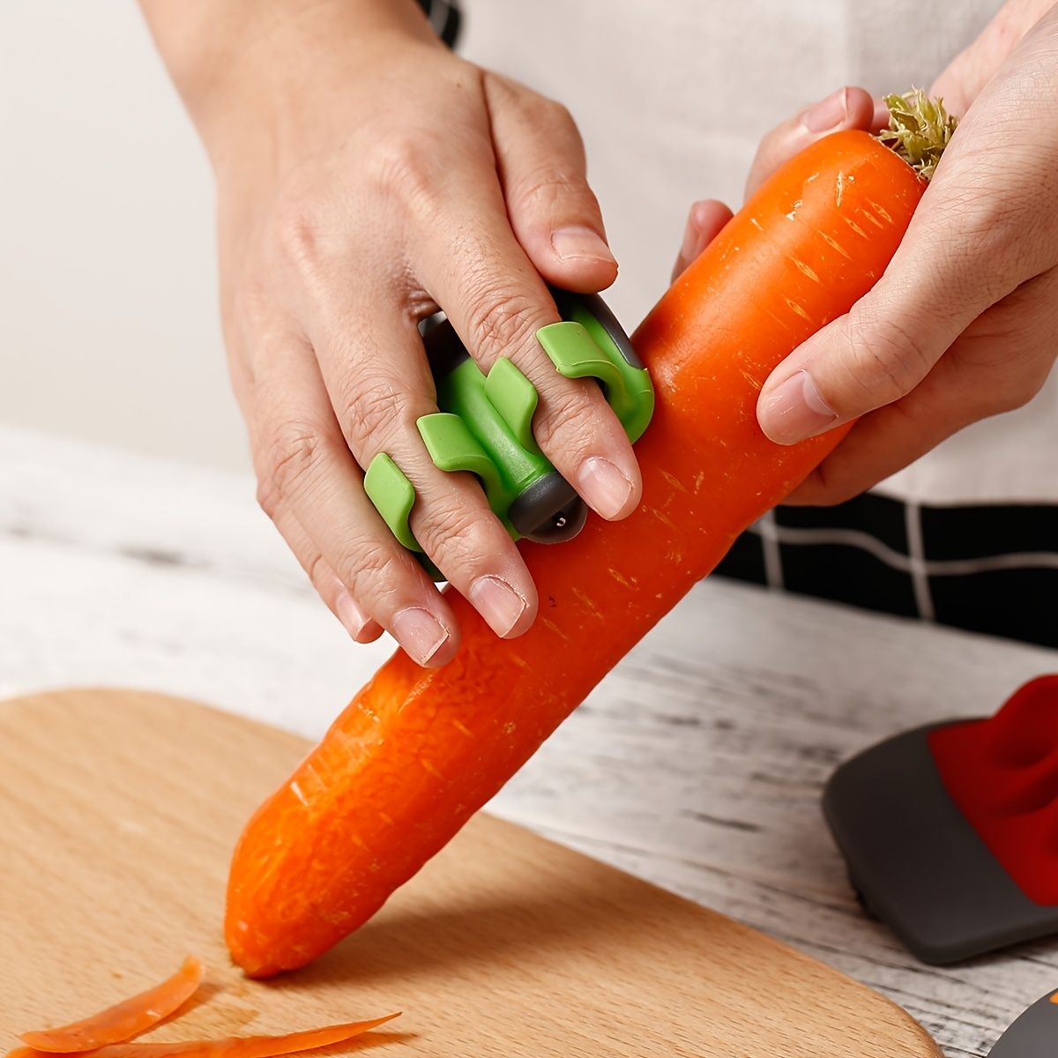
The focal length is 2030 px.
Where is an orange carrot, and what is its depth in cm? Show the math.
Position in the image: (587, 576)
Edges: (257, 975), (905, 163)
Size in the image = √((905 - 257)² + (975 - 163)²) = 1039 px
True size ≈ 24.0 cm
Depth = focal length × true size / size in the image = 2030 × 24.0 / 1039 = 46.9 cm
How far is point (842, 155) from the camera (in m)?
0.45
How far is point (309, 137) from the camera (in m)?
0.49
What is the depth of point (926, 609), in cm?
64.7
